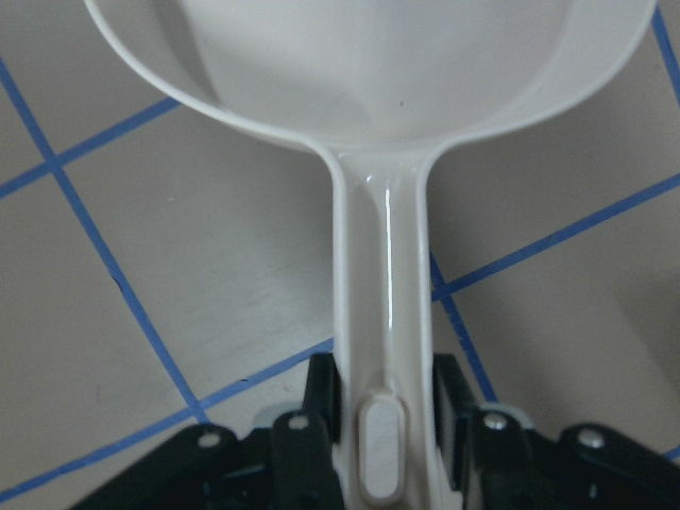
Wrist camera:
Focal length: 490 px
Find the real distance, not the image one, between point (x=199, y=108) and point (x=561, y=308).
361 mm
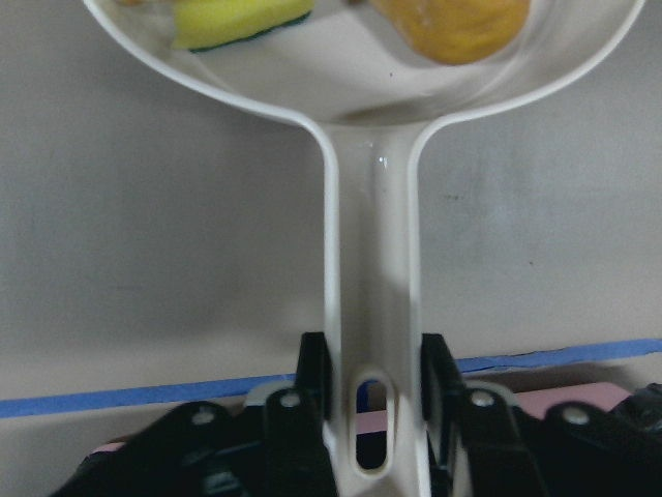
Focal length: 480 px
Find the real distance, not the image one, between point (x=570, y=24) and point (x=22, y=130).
241 mm
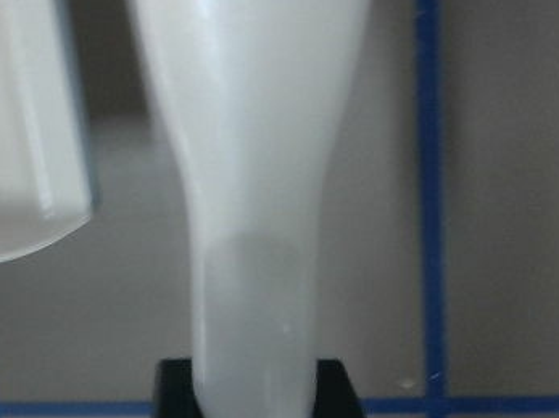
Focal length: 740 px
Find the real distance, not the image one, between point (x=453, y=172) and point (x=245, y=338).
219 mm
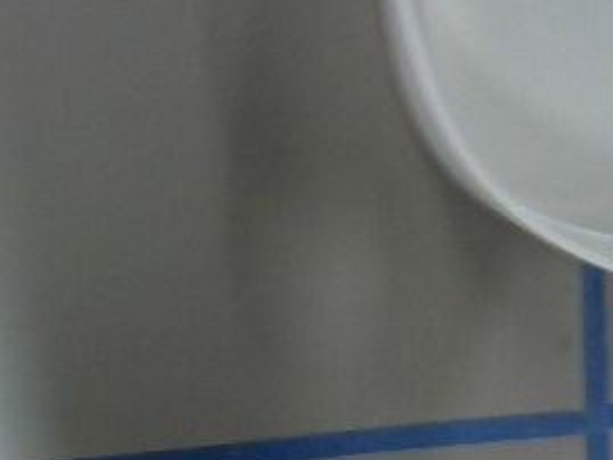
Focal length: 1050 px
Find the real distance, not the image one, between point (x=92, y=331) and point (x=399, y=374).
113 mm
